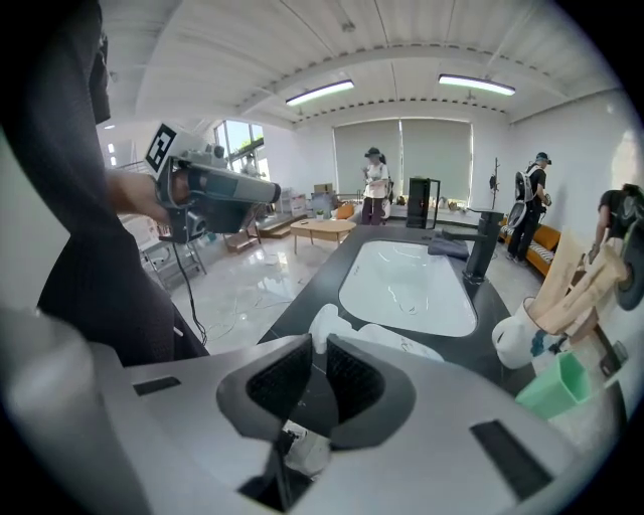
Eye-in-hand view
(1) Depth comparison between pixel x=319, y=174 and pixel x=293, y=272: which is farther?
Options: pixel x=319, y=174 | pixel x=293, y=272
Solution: pixel x=319, y=174
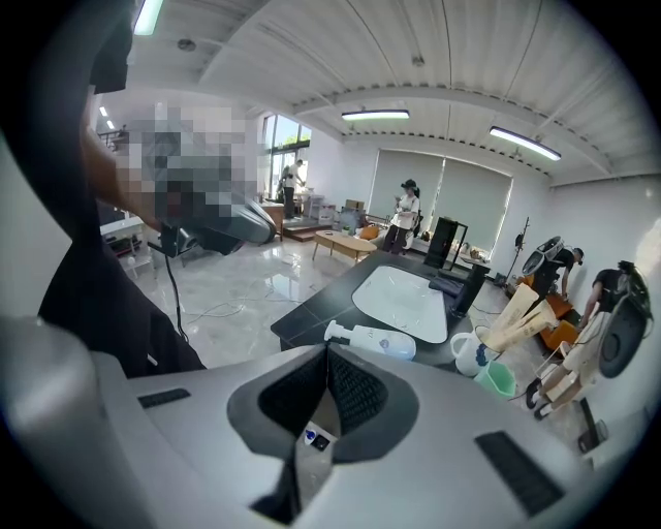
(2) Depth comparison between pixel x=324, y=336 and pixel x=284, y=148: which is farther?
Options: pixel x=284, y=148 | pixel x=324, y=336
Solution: pixel x=284, y=148
